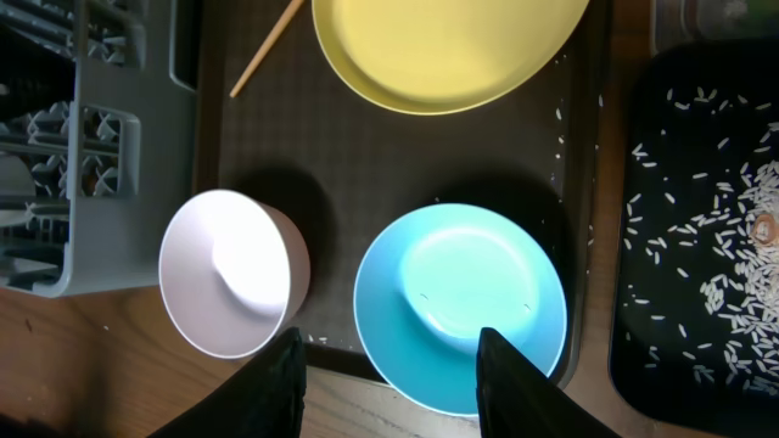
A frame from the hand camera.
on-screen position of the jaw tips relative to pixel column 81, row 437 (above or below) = above
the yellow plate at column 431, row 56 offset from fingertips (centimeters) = 3.0 to the right / 5.9 up / 21.9 forward
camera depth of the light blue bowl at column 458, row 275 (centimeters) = 26.3
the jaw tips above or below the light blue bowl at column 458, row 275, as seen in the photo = below
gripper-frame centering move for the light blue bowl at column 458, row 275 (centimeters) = 4.7 to the right / 7.4 down
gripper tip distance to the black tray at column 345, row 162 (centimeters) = 21.6
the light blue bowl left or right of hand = right
